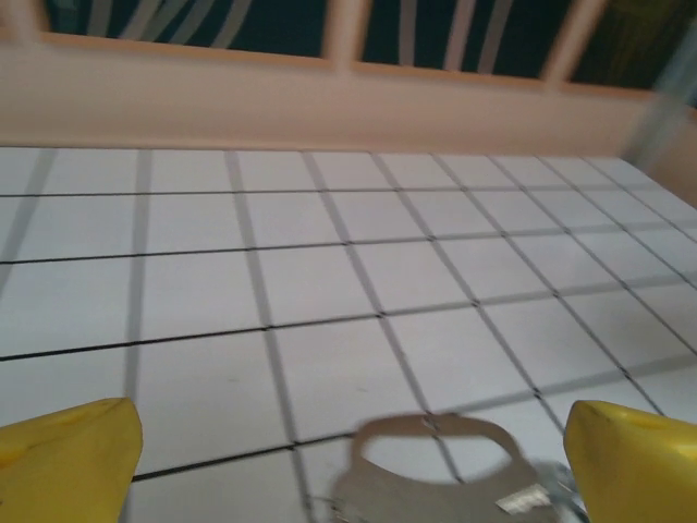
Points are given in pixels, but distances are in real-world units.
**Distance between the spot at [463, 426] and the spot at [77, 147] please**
~539 millimetres

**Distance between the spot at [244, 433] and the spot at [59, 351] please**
~146 millimetres

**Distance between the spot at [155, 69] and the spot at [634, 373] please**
~596 millimetres

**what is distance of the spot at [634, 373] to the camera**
Roughly 380 millimetres from the viewpoint.

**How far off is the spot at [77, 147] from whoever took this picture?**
Looks like 529 millimetres.

